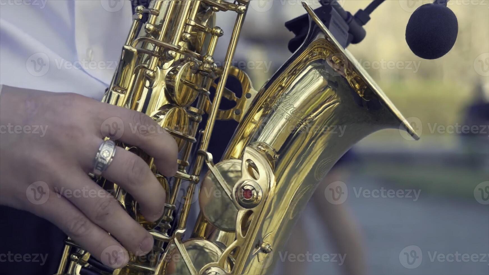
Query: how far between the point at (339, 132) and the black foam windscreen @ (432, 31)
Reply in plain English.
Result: ~9.6cm
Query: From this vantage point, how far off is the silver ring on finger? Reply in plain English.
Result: 37.1cm, roughly.
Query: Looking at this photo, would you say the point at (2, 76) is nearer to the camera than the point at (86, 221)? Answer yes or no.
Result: no
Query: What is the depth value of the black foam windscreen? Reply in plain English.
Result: 43.7cm.
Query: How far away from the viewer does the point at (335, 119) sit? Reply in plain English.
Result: That's 46.7cm.
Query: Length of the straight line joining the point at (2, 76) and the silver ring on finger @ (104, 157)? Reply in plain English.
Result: It's about 15.3cm.
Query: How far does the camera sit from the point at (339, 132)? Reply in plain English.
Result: It's roughly 47.5cm from the lens.
